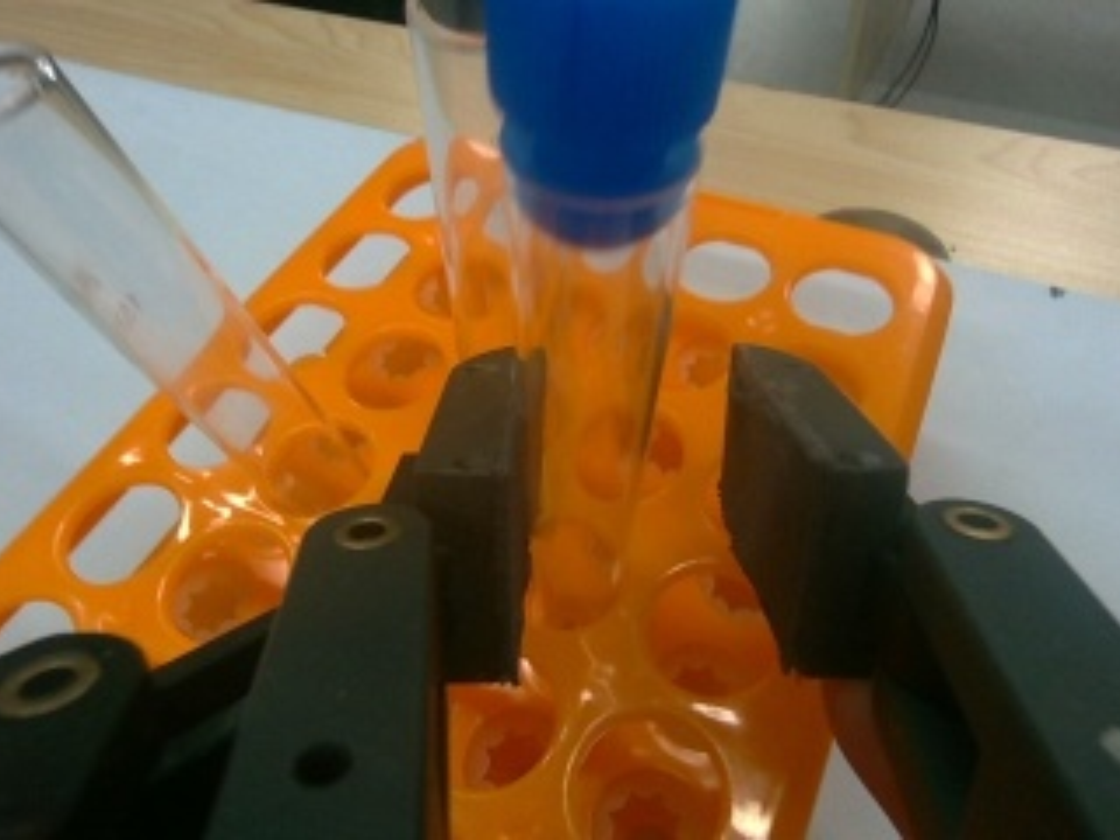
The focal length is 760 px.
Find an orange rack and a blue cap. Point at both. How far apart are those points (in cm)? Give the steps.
Orange rack: at (652, 740), depth ≈ 9.5 cm
Blue cap: at (603, 64), depth ≈ 3.8 cm
Difference in the image plane ≈ 5.9 cm
Depth difference = 9.5 − 3.8 = 5.7 cm
Distance = √(difference in the image plane² + depth difference²) = √(5.9² + 5.7²) = 8.2 cm
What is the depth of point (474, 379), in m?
0.088
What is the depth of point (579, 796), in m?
0.092
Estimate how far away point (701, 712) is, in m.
0.096
